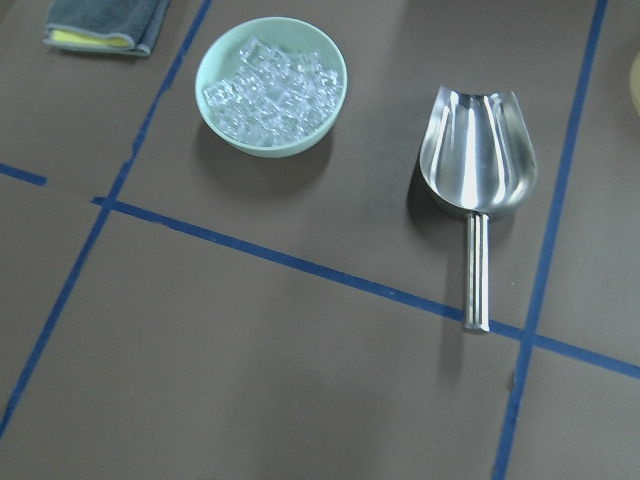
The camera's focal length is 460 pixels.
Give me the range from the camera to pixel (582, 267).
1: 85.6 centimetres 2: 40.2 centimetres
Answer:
2
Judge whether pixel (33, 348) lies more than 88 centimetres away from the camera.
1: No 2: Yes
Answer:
1
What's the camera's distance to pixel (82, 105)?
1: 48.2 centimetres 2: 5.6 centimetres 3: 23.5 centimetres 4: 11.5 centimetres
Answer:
1
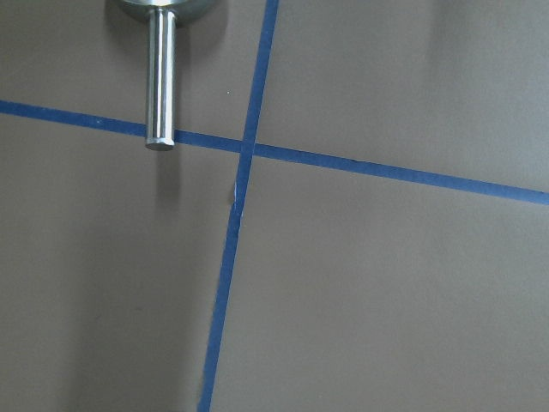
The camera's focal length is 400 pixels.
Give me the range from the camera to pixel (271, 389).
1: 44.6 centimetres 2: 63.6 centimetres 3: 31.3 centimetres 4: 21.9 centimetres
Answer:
3
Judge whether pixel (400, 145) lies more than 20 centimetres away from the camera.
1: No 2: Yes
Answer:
2
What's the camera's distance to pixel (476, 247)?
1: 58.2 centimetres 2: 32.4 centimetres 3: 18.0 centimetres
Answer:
2
